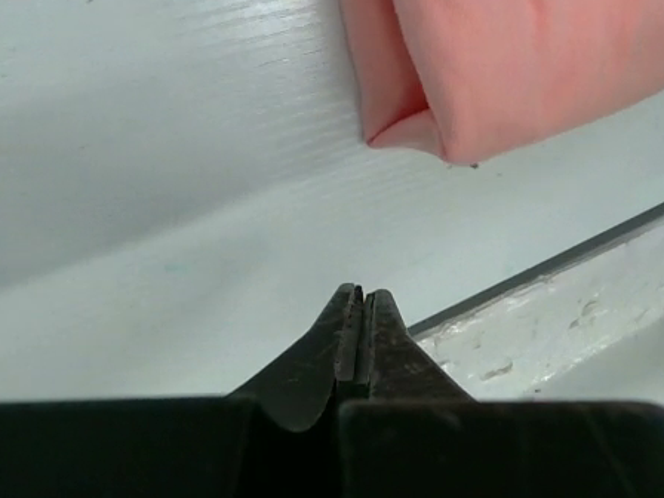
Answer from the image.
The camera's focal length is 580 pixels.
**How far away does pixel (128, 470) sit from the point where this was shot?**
Close to 3.4 centimetres.

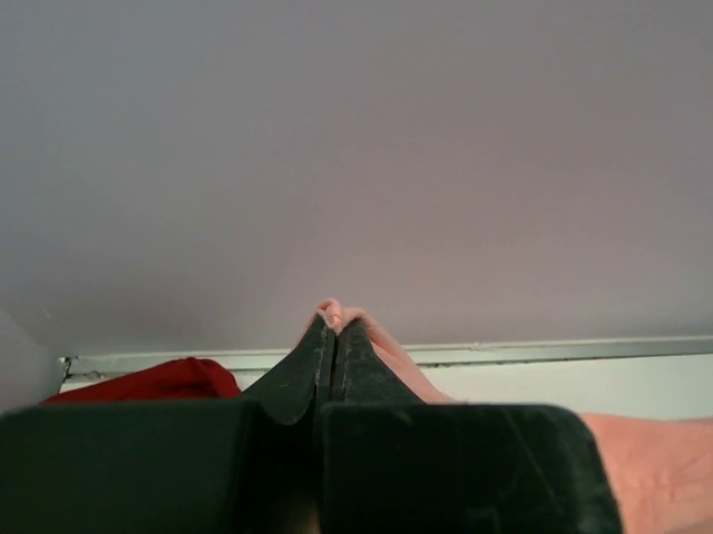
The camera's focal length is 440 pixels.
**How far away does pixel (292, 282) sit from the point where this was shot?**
Close to 51.6 centimetres.

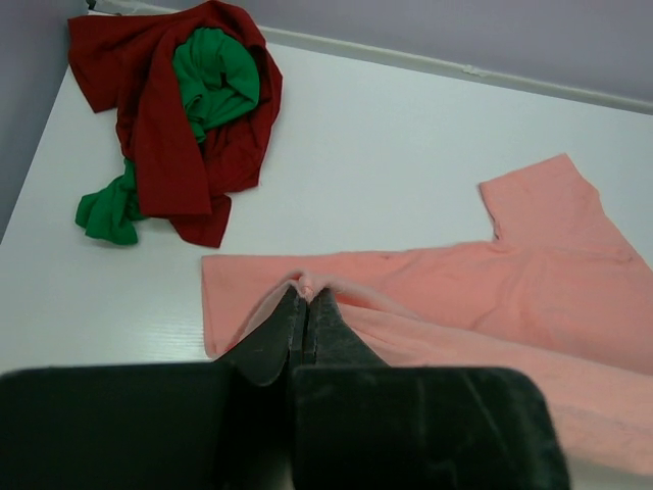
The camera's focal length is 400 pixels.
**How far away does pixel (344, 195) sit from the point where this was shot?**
Close to 54.0 centimetres.

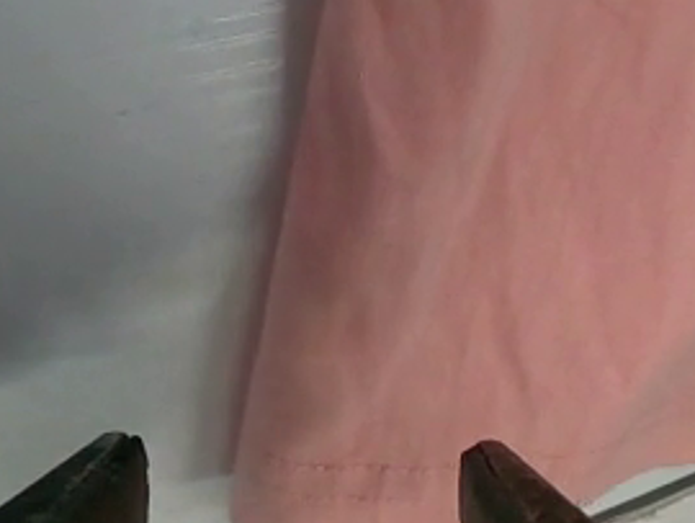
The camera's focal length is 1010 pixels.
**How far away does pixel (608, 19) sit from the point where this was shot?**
Close to 15.3 centimetres.

